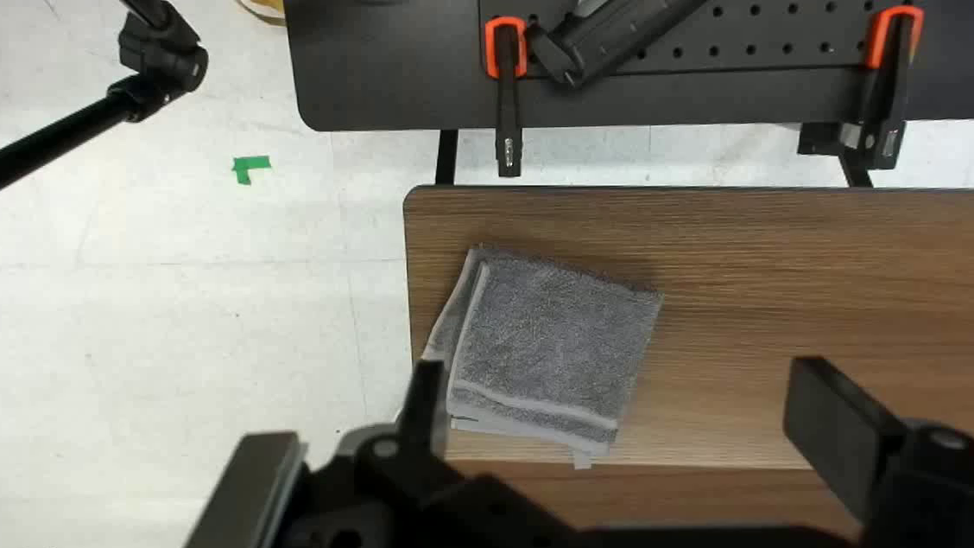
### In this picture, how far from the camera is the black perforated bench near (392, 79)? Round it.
Around 48 cm

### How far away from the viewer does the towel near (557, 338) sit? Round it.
Around 55 cm

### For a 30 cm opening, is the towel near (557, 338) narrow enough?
Yes

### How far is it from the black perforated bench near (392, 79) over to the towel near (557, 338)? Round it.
Around 25 cm

